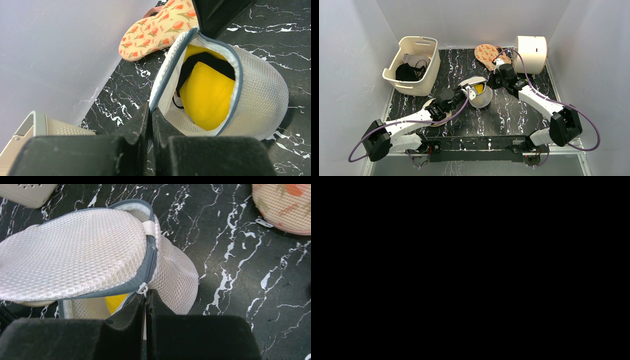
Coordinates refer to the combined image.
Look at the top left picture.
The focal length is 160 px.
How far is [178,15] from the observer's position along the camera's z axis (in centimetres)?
42.3

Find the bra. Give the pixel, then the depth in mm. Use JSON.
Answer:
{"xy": [207, 95], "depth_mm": 182}

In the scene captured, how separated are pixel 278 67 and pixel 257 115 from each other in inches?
6.10

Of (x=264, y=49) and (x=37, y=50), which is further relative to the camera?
(x=37, y=50)

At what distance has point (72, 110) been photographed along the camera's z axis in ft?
2.047

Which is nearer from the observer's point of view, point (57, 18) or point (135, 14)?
point (57, 18)

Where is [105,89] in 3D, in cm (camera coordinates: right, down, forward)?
(-18.1, 0.2, 60.9)

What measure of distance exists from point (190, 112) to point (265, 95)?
0.277ft

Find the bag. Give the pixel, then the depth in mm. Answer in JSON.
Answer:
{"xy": [260, 92], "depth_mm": 171}

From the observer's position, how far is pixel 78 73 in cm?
58.4

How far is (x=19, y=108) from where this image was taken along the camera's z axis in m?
0.520

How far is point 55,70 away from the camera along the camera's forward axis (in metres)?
0.538

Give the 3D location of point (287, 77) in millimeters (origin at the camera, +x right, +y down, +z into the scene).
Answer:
(224, -19, 260)

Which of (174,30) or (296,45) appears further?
(174,30)

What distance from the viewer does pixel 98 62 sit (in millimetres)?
609

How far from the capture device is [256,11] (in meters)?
0.341

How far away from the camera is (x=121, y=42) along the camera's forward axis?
576 millimetres

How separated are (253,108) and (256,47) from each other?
200mm

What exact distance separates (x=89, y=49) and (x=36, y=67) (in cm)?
17.7
